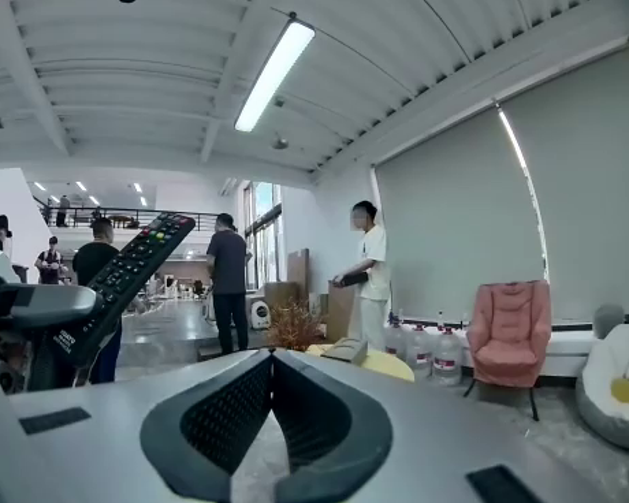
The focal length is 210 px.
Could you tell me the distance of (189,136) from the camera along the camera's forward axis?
211.7 cm

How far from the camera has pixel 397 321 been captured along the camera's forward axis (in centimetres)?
237.7

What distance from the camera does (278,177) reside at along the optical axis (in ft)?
10.74

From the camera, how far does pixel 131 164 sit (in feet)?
6.42

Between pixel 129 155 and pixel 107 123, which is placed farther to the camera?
pixel 129 155

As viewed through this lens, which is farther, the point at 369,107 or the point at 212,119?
the point at 369,107

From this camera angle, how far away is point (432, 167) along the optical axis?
2.25 metres

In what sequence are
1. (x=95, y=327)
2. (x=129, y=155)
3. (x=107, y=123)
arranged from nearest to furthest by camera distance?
(x=95, y=327), (x=107, y=123), (x=129, y=155)

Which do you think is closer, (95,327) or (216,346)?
(95,327)

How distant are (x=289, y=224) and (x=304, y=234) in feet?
1.92

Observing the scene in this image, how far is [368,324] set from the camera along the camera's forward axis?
6.192 ft

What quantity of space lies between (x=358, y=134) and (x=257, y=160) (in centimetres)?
156.3

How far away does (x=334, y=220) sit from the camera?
331.4cm

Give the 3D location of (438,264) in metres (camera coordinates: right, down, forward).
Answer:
(1.386, 0.141, 2.226)

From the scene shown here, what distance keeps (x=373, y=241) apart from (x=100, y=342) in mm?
1912

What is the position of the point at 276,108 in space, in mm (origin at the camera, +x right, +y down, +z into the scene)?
(-360, -1586, 2006)

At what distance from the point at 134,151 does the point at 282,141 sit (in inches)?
79.36

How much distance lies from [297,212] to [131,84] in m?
3.35

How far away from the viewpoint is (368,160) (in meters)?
2.84

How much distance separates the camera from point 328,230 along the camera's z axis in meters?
3.41

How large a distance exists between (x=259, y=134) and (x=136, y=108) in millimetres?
1486

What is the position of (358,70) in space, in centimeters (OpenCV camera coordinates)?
(49.0, -168.5, 161.0)

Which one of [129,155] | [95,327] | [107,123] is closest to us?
[95,327]
